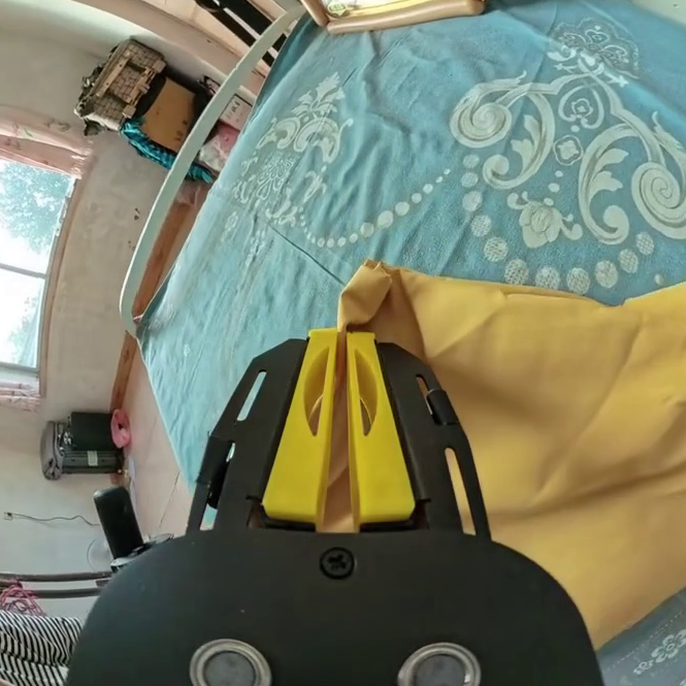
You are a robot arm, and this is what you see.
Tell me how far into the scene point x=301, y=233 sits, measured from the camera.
Approx. 30.0 centimetres
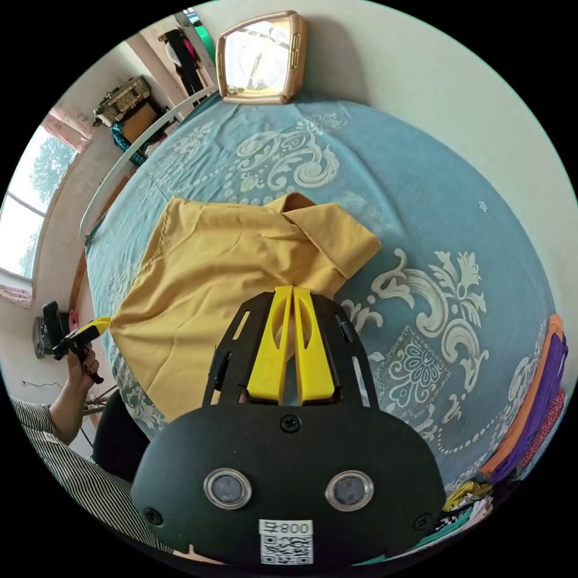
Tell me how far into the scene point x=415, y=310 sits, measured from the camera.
Approx. 16.1 centimetres
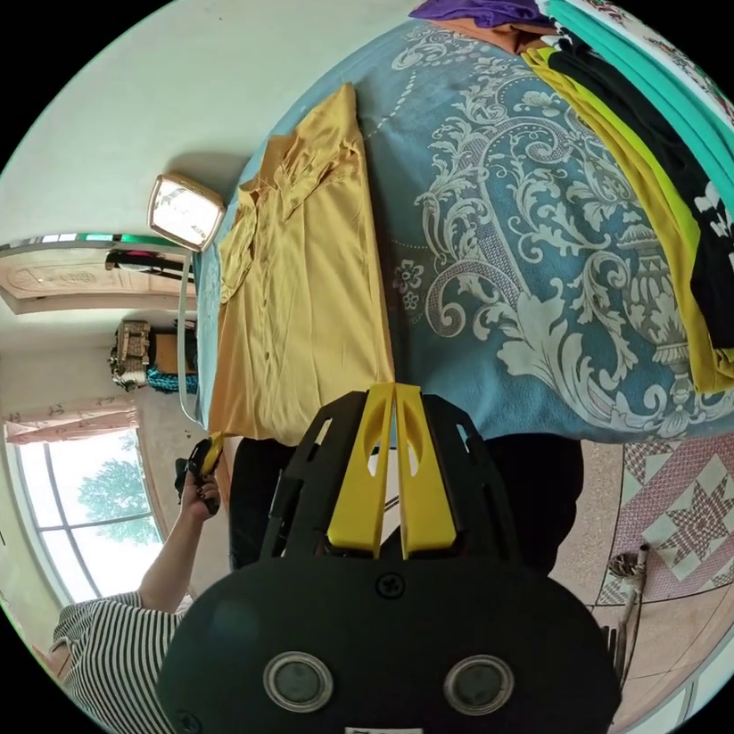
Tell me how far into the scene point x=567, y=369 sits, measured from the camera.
Approx. 12.5 centimetres
